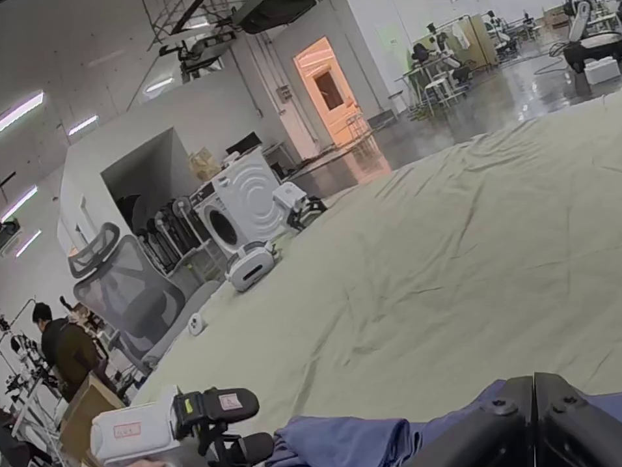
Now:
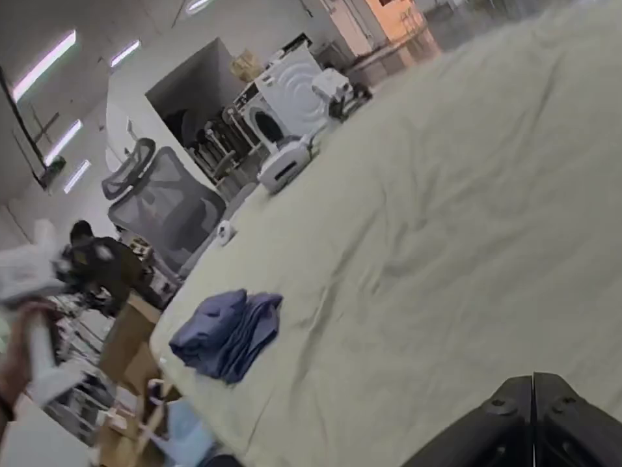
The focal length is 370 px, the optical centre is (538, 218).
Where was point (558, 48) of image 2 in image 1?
[481, 175]
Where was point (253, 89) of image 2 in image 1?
[209, 188]
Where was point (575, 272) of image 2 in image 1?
[484, 341]
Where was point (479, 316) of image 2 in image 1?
[422, 374]
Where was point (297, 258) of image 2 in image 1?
[276, 345]
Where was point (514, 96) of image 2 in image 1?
[446, 218]
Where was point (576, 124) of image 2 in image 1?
[489, 241]
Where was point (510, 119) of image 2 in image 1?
[443, 237]
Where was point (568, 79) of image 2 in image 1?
[486, 204]
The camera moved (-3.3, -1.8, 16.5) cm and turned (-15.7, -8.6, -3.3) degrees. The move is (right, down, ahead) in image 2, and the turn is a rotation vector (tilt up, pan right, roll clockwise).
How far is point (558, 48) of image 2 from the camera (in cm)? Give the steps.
Same point in image 1: (481, 175)
Lens distortion: too large to triangulate
Depth by eye ≈ 66.4 cm
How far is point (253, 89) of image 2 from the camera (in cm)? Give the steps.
Same point in image 1: (209, 188)
Lens distortion: too large to triangulate
Depth by eye ≈ 208.0 cm
